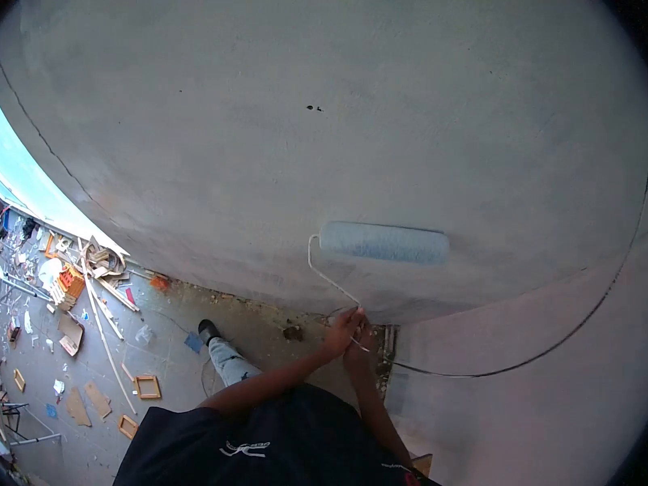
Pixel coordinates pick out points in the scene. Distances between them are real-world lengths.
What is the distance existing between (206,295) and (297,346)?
24.40 inches

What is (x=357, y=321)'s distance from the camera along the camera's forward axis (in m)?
0.493

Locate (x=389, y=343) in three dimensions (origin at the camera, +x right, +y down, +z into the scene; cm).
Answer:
(43.6, 65.3, 149.3)

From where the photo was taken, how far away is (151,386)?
0.997 metres

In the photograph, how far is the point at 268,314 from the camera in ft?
4.536

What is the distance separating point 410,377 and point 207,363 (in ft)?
3.804

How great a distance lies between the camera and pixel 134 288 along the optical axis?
1.204 meters

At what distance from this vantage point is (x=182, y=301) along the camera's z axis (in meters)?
1.277

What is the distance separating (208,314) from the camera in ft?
4.248

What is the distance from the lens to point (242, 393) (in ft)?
1.295

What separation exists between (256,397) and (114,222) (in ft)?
2.562

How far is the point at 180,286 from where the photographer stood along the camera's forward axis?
131.0 centimetres

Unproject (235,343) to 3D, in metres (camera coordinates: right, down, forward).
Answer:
(-0.476, 0.548, 1.211)

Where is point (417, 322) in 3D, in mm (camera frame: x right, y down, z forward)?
(514, 432, 1244)

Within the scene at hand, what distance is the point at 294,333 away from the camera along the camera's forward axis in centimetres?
136.3
